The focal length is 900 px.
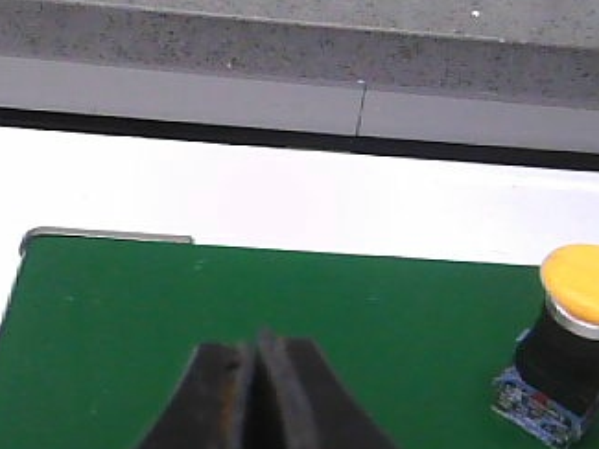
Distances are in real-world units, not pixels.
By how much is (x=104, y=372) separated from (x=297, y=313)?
0.289ft

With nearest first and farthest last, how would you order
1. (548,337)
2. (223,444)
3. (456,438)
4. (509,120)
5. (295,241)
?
(223,444) < (548,337) < (456,438) < (295,241) < (509,120)

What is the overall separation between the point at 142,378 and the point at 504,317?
0.16 m

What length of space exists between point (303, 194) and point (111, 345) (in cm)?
22.8

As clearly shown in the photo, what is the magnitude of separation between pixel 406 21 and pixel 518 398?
0.934ft

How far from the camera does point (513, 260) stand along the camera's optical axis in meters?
0.55

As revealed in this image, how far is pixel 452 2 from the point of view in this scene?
1.928 ft

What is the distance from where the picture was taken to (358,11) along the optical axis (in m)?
0.56

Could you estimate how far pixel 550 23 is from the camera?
578 mm

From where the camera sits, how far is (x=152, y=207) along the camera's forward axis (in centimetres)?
54.7

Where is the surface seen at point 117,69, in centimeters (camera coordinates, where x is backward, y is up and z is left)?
(-57.3, 10.0, 11.7)

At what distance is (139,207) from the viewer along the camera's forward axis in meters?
0.55

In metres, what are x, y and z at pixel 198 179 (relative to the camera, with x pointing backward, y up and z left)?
(-0.573, 0.029, 0.065)

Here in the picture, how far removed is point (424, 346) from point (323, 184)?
211 mm

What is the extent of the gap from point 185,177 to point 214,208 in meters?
0.04

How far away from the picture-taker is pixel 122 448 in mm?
334

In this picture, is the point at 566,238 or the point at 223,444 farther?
the point at 566,238

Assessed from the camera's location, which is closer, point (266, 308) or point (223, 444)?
point (223, 444)

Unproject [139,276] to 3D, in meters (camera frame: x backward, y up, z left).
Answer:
(-0.402, -0.024, 0.072)

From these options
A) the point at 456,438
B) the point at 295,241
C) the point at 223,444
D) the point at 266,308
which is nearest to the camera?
the point at 223,444

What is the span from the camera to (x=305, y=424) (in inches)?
3.69

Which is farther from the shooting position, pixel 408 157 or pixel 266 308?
pixel 408 157

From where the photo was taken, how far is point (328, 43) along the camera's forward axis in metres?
0.56
